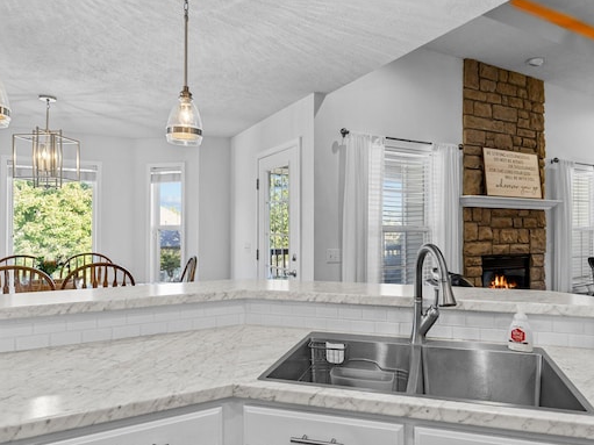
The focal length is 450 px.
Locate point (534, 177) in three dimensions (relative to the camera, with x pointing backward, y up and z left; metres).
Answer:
(-4.82, 0.50, -2.61)

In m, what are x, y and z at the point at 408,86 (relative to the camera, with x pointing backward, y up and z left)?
(-4.21, 1.30, -1.07)

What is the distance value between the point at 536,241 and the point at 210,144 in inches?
158

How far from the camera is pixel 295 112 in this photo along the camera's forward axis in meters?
3.95

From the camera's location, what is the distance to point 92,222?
18.0 ft

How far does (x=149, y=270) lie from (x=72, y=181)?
1.36 meters

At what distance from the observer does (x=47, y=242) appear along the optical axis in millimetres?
5553

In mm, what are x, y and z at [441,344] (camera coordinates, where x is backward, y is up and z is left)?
(-1597, -440, -520)

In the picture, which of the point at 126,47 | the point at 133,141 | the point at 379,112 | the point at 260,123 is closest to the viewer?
the point at 126,47

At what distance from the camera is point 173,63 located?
9.79ft

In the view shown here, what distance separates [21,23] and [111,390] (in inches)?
83.1

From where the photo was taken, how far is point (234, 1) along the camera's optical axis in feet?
6.96

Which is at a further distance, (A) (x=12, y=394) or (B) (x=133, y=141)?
(B) (x=133, y=141)

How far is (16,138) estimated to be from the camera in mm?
4923

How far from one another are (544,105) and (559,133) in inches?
16.2

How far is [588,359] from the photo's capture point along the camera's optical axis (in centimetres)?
144

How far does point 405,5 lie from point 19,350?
2.13 metres

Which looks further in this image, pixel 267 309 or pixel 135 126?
pixel 135 126

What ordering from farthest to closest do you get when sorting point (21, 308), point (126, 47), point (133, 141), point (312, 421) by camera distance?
point (133, 141) > point (126, 47) > point (21, 308) > point (312, 421)

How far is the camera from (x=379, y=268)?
384 cm

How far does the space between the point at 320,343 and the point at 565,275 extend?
176 inches

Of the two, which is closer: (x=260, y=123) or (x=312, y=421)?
(x=312, y=421)

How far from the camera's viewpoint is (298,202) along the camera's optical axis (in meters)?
3.83
